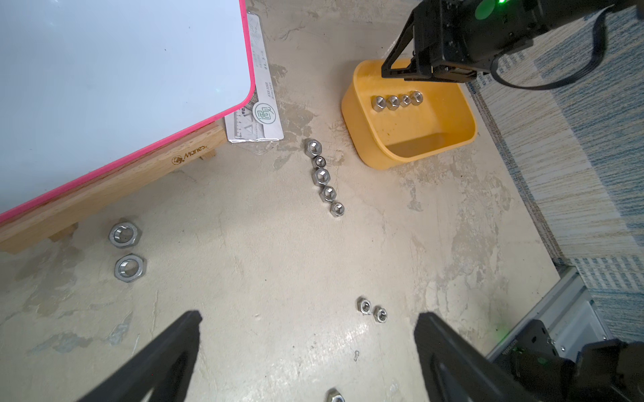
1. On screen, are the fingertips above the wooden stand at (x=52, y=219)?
no
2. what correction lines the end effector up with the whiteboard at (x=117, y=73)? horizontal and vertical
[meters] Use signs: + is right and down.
(-0.146, -0.089)
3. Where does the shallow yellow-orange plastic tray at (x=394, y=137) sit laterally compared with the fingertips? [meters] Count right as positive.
0.146
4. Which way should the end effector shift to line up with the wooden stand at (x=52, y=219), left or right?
left
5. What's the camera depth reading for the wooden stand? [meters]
0.175
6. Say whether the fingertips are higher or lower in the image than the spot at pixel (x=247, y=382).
higher
